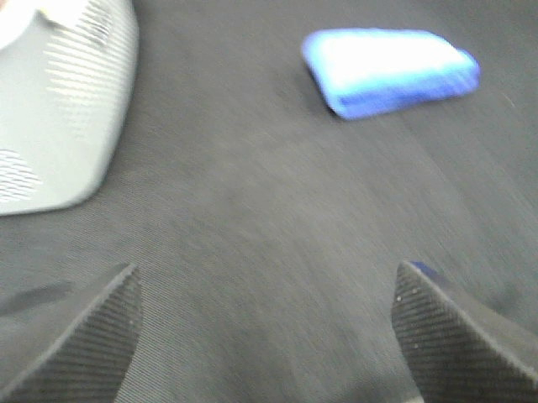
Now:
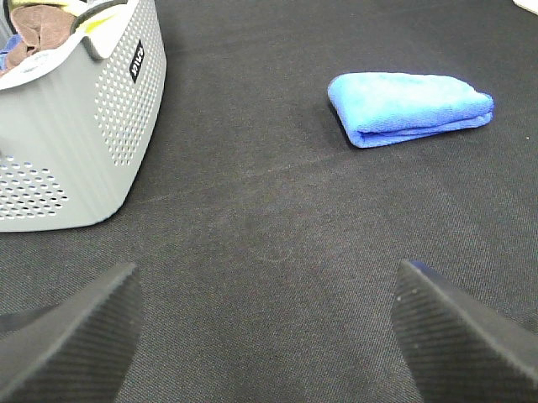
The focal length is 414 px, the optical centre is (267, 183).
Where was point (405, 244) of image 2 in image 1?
[388, 214]
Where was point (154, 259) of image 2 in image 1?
[132, 238]
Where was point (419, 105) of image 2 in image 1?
[402, 70]
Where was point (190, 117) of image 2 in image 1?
[164, 88]
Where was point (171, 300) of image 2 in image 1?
[153, 281]
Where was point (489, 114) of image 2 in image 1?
[473, 80]
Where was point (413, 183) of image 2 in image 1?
[396, 151]
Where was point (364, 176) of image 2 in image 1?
[346, 146]
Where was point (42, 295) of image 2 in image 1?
[16, 280]
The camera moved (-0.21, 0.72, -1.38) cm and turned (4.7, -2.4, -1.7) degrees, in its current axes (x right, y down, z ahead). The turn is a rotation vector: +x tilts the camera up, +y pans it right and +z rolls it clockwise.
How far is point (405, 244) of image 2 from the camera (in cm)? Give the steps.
Same point in image 1: (388, 214)
Lens distortion: small
Without the rotation = (388, 214) rotated by (-4.7, 2.4, 1.7) degrees = (407, 253)
Parallax in y = 253 − 244 = 9 px, too small to triangulate
Depth by eye ≈ 41.3 cm
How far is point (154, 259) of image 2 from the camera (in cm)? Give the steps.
Same point in image 1: (132, 238)
Lens distortion: small
Without the rotation = (132, 238) rotated by (-4.7, 2.4, 1.7) degrees = (147, 268)
Parallax in y = 268 − 259 = 9 px, too small to triangulate
Depth by eye ≈ 40.8 cm
